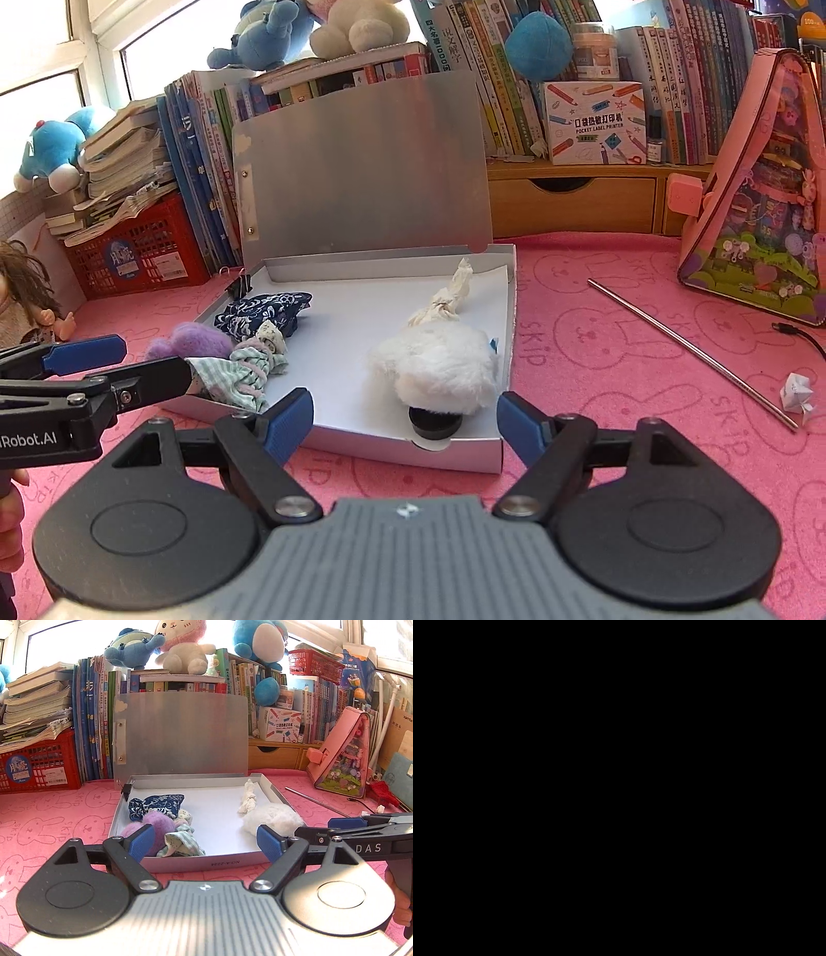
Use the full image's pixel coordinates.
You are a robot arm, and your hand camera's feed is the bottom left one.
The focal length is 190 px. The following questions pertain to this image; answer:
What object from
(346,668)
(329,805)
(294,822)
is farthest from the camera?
(346,668)

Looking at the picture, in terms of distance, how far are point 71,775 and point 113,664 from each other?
0.920 ft

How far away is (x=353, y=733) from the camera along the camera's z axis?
375 millimetres

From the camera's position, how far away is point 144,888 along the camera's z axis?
57 mm

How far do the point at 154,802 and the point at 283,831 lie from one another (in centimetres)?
20.4

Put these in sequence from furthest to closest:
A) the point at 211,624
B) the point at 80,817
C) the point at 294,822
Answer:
the point at 211,624 > the point at 80,817 > the point at 294,822

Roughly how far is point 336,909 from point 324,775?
0.498 meters

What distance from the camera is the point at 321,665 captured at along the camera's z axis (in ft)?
1.540

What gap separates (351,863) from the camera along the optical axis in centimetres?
6.7

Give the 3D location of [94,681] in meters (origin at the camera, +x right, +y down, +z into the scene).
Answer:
(-0.236, -0.212, 0.315)

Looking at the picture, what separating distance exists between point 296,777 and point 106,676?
56.2 centimetres

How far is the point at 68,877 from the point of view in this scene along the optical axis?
0.052 metres

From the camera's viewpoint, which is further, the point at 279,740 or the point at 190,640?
the point at 279,740

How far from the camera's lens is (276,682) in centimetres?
49.1

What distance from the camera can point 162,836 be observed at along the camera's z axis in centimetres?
21.0

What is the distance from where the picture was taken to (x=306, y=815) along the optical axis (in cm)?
36.3

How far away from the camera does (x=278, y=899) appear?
0.052 m

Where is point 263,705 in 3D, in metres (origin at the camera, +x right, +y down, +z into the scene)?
(0.156, -0.209, 0.482)

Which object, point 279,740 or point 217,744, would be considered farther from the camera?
point 279,740

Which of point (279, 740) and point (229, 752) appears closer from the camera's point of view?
point (229, 752)

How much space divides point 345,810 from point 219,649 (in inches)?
20.14

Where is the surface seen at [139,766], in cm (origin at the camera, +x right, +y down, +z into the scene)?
(-14.5, -3.4, 40.5)

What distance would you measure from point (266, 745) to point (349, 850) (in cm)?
46.2
